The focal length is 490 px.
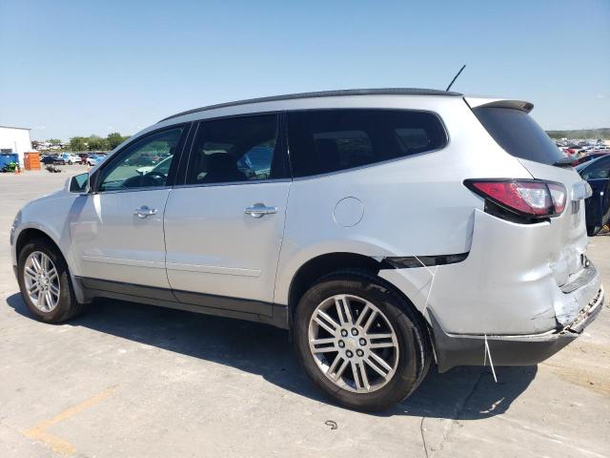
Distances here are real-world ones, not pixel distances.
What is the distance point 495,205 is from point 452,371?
60.2 inches

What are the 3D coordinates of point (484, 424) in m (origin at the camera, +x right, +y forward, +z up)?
(1.04, 2.84, -1.13)

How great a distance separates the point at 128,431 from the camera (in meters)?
2.83

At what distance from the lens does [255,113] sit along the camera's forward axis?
3529 mm

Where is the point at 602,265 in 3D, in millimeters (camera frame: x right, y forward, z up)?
(3979, 6574, -490)

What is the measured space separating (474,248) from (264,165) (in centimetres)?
152

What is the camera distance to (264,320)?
11.3ft

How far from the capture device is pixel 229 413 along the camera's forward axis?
3.01 m

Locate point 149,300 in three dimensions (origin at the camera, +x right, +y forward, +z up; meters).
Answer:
(-1.28, 4.04, -0.58)

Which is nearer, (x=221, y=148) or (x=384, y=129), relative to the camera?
(x=384, y=129)

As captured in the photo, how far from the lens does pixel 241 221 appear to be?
3324 mm

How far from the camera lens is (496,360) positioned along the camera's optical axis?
105 inches

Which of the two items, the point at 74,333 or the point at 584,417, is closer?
the point at 584,417

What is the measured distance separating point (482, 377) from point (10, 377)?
11.1 ft

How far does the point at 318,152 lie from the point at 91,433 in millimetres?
2149

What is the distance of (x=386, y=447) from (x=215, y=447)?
0.92 metres

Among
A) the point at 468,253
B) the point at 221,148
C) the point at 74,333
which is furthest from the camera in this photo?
the point at 74,333

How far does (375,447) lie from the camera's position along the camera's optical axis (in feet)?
8.65

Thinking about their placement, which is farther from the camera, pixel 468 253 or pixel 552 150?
pixel 552 150

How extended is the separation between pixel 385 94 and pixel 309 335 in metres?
1.58

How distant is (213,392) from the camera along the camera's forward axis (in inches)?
129

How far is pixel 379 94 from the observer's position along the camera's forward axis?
307cm

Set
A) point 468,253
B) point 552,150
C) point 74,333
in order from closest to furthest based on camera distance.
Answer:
point 468,253, point 552,150, point 74,333
